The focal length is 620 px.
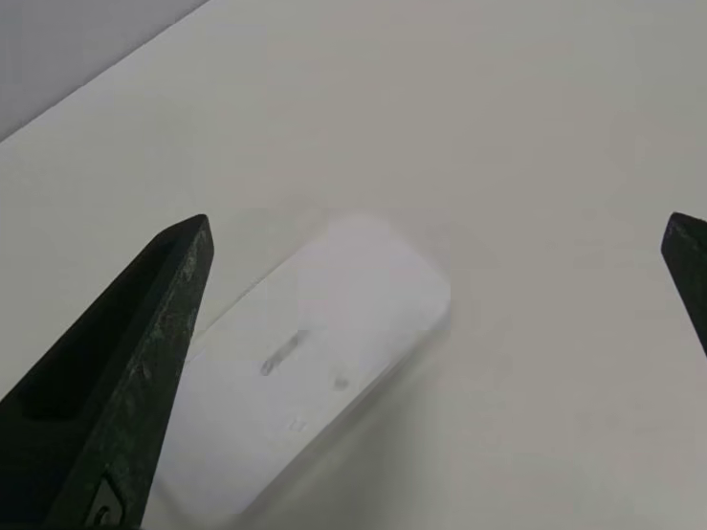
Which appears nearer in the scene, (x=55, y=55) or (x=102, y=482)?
(x=102, y=482)

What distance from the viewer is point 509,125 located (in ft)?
0.956

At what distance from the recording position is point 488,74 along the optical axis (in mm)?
304

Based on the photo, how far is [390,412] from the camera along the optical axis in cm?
25.5

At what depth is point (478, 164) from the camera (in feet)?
0.943

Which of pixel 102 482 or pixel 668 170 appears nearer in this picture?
pixel 102 482

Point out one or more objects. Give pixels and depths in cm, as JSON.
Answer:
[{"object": "white box", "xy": [304, 361], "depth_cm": 24.0}]

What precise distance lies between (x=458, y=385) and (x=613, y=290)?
77 millimetres

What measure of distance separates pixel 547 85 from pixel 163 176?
0.197m

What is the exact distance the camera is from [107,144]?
327 millimetres

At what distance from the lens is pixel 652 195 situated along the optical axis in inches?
10.53

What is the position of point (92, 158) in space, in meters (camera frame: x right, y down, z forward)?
(-0.136, -0.056, 0.326)

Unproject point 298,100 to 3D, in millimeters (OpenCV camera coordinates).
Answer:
(-28, -85, 318)

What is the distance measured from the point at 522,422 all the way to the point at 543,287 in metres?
0.057

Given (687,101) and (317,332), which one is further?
(687,101)

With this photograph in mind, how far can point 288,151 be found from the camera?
308 millimetres

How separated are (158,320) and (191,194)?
22.5cm

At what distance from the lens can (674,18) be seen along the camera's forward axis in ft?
0.971
